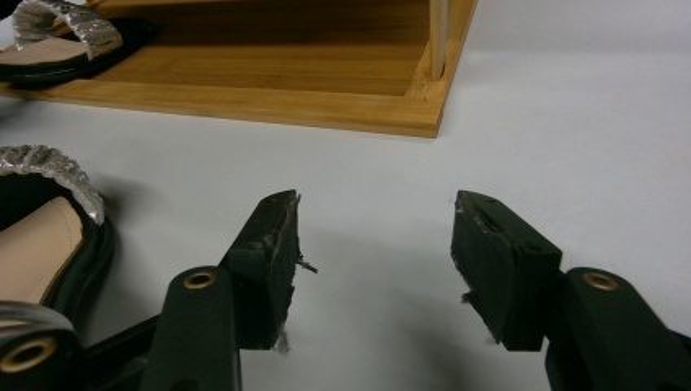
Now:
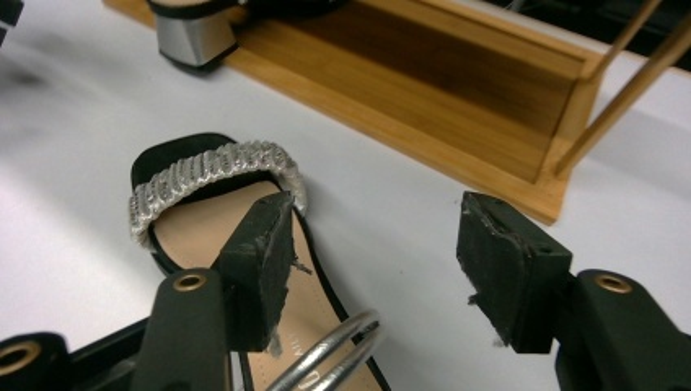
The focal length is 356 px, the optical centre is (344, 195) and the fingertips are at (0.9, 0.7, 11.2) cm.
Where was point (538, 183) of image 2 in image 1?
[408, 92]
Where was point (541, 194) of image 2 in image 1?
[414, 103]
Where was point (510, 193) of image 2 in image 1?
[373, 112]
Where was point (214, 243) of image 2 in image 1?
out of view
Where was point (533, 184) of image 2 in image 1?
[402, 96]
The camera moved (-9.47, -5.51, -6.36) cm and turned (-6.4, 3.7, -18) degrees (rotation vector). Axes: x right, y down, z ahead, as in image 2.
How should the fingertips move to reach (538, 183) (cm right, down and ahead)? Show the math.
In image 1: (408, 92)
Lens distortion: small
Corrected for the turn = (408, 92) rotated by (6.4, -3.7, 18) degrees = (422, 72)
Shift in x = 422 - 538 = -116 px
Pixels from centre = 422 - 344 = 78 px
Depth = (focal length * move right - pixels from centre * move ahead) / shift = (356 * (-9.47) - 78 * (-6.36)) / (-116) = (-3371.32 - (-496.08)) / (-116) = -2875.24 / (-116) = 24.8 cm
Right of the camera = (x - centre x) * depth / focal length = (538 - 344) * 24.8 / 356 = 13.5 cm
Down from the camera = (y - centre y) * depth / focal length = (183 - 195) * 24.8 / 356 = -0.8 cm
From the fingertips = (right, down, depth) - fingertips = (13.5, -0.8, 24.8) - (0.9, 0.7, 11.2) = (12.6, -1.5, 13.6) cm
Between the fingers? no
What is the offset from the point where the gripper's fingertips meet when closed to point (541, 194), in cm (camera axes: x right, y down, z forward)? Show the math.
In image 1: (414, 103)
Lens distortion: small
Corrected for the turn = (414, 103) rotated by (6.4, -3.7, 18) degrees = (424, 85)
Shift in x = 424 - 541 = -117 px
Pixels from centre = 424 - 344 = 80 px
Depth = (focal length * move right - pixels from centre * move ahead) / shift = (356 * (-9.47) - 80 * (-6.36)) / (-117) = (-3371.32 - (-508.8)) / (-117) = -2862.52 / (-117) = 24.5 cm
Right of the camera = (x - centre x) * depth / focal length = (541 - 344) * 24.5 / 356 = 13.6 cm
Down from the camera = (y - centre y) * depth / focal length = (194 - 195) * 24.5 / 356 = -0.1 cm
From the fingertips = (right, down, depth) - fingertips = (13.6, -0.1, 24.5) - (0.9, 0.7, 11.2) = (12.7, -0.8, 13.3) cm
Between the fingers? no
